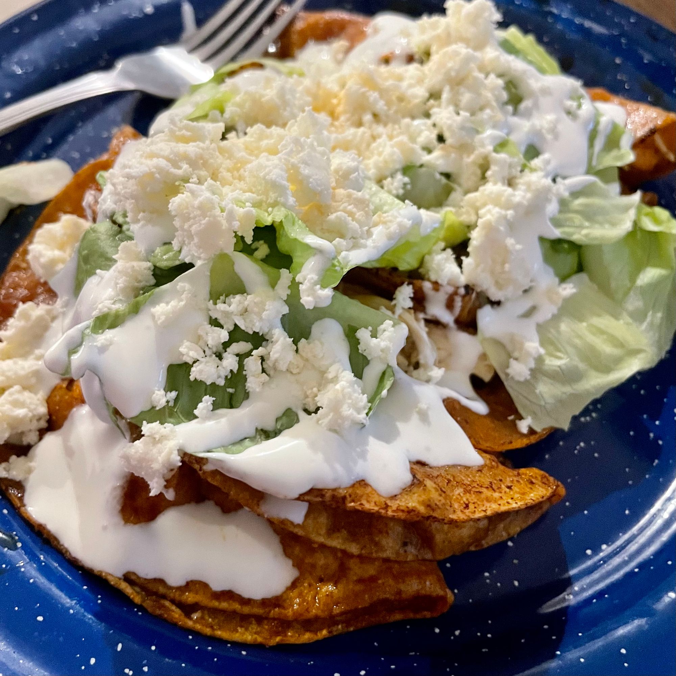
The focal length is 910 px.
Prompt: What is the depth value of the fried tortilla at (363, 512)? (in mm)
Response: approx. 218 mm

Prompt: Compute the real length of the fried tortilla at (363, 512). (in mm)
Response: approx. 125 mm

